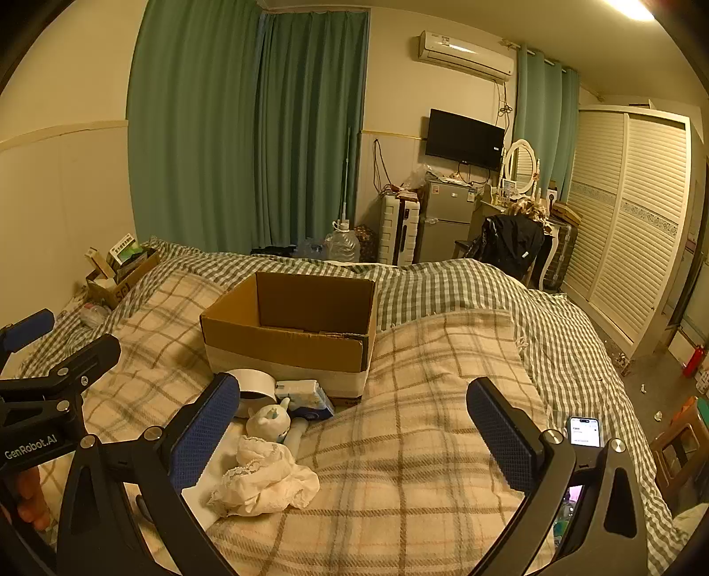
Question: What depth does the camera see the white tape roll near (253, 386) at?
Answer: approx. 28.5 cm

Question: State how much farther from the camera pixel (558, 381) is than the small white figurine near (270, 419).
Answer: approx. 13.5 cm

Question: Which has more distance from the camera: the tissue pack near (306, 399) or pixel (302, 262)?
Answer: pixel (302, 262)

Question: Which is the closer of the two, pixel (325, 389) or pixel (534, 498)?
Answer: pixel (534, 498)

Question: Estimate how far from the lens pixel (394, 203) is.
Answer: approx. 193.5 cm

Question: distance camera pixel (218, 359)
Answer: approx. 33.0 cm

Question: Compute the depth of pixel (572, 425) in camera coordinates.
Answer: approx. 31.5 cm

